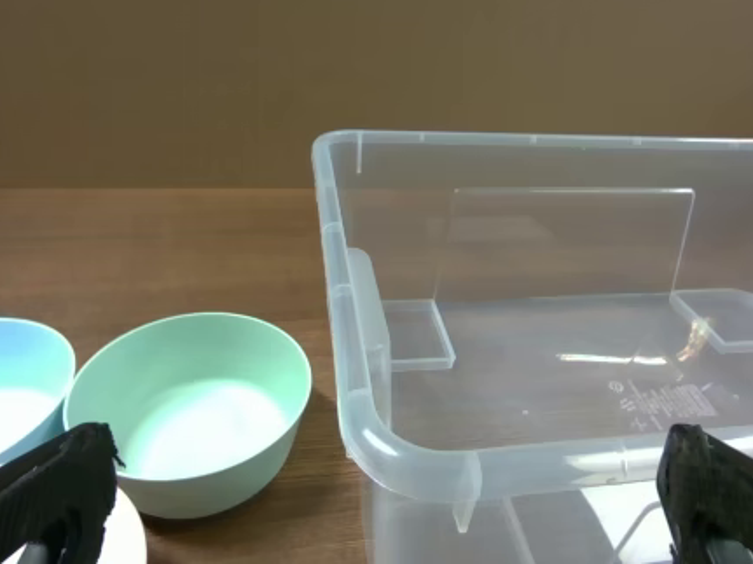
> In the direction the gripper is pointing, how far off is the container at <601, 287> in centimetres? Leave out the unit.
31
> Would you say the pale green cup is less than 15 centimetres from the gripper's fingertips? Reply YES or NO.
NO
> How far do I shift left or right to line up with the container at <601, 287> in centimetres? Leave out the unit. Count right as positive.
16
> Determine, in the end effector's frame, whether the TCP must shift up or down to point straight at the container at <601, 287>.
down
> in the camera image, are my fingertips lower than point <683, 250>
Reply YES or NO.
YES
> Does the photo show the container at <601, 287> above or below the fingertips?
above
